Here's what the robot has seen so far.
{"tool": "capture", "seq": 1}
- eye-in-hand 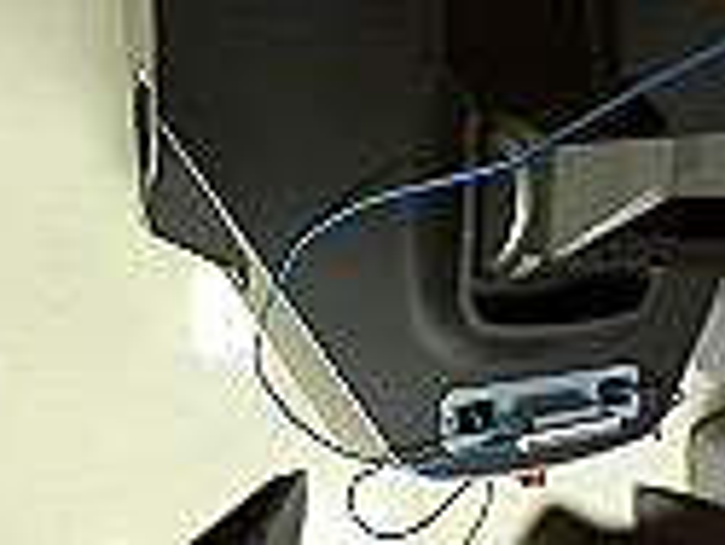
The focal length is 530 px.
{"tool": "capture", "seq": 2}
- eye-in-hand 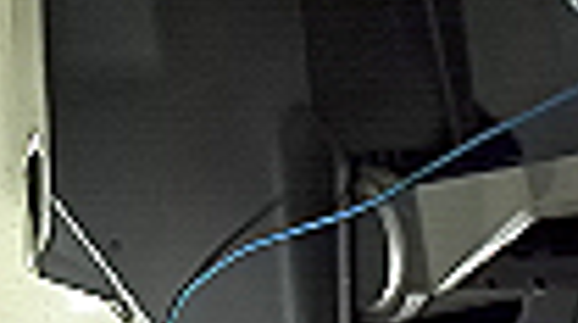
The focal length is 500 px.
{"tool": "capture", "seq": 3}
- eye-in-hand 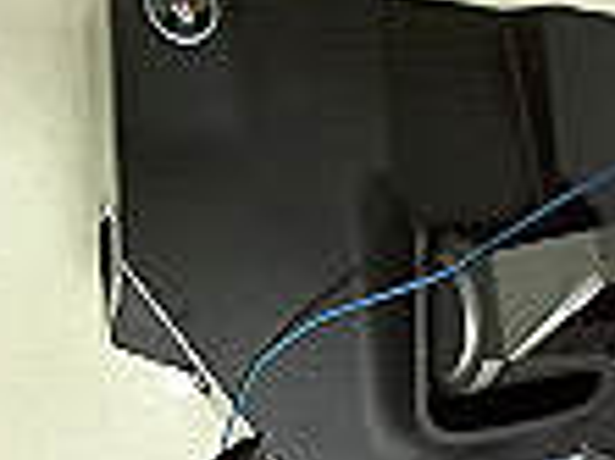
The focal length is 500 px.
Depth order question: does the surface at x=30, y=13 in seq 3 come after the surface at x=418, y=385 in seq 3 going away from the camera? yes
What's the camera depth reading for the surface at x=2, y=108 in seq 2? 610mm
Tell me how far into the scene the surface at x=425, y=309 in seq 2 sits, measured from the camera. 401mm
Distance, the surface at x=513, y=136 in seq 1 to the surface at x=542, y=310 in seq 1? 176mm
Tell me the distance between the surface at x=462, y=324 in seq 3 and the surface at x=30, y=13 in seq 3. 627mm
